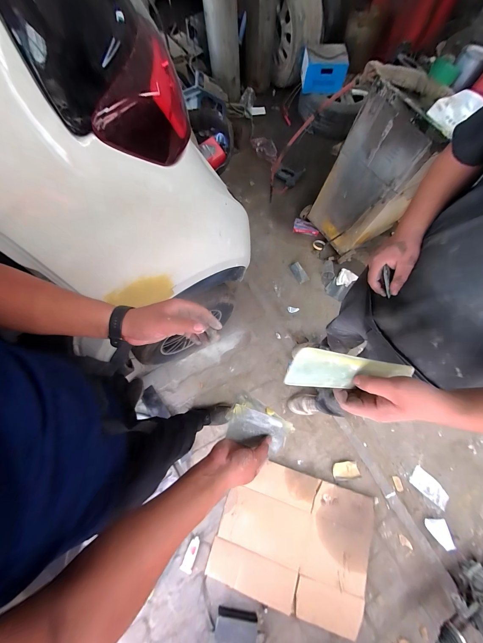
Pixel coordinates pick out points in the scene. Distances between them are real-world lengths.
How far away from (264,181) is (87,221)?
1.613 m

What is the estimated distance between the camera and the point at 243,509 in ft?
3.939

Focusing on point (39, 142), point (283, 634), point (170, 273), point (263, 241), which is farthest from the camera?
point (263, 241)

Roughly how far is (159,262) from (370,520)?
1.544m

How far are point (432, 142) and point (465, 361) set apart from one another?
0.919 meters

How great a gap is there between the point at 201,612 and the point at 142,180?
1755 millimetres

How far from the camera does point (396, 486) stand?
1.214 m

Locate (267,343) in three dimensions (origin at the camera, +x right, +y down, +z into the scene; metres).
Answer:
(0.164, 0.140, 1.488)

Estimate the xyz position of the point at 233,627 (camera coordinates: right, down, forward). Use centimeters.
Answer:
(-3.6, 135.1, 103.9)

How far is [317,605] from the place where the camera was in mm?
1077

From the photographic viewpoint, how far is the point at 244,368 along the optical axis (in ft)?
4.691

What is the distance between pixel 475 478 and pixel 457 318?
1.419 m

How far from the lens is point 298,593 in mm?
1079

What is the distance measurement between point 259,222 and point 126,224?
4.042 ft

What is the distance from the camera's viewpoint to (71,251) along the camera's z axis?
0.666 m

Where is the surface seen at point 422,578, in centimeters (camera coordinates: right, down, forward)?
(86.7, 123.2, 112.9)

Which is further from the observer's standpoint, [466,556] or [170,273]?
[466,556]

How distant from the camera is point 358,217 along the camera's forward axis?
1291mm

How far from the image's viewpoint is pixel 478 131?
41.0 centimetres

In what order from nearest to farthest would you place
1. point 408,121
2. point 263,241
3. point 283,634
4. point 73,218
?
1. point 73,218
2. point 408,121
3. point 283,634
4. point 263,241

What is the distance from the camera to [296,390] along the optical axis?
136.5 centimetres

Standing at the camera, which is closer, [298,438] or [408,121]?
[408,121]

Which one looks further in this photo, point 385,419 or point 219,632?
point 219,632
